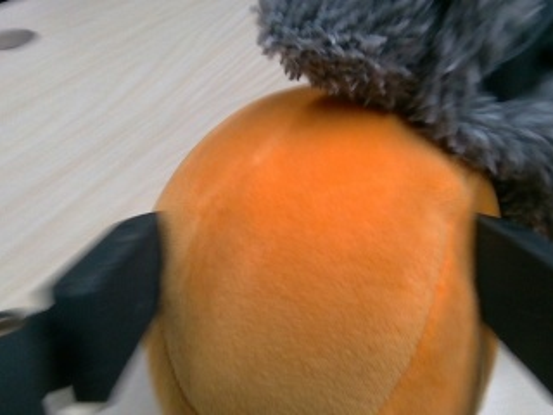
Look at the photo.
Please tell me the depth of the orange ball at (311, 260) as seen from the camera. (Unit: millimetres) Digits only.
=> 75
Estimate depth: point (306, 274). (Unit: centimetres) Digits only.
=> 7.4
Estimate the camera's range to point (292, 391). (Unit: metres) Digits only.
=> 0.071
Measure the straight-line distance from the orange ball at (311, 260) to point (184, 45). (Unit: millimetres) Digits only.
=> 352
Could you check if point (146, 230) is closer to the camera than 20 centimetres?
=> Yes
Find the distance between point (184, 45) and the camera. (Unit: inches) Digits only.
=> 14.5
